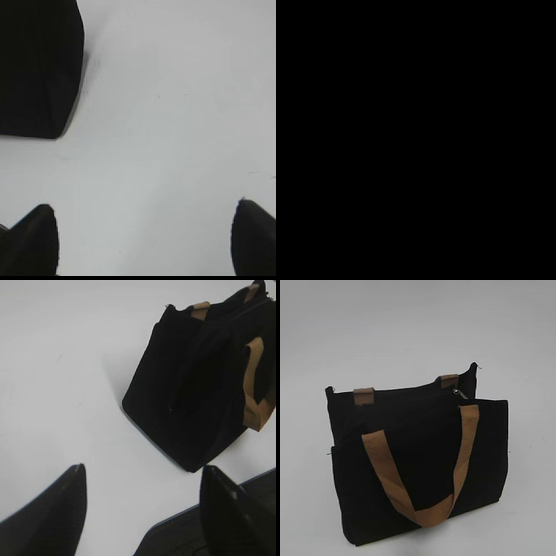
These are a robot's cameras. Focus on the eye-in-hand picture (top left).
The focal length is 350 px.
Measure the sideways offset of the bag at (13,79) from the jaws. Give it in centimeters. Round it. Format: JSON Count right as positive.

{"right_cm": -12}

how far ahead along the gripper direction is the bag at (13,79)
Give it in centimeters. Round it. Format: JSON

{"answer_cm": 22}

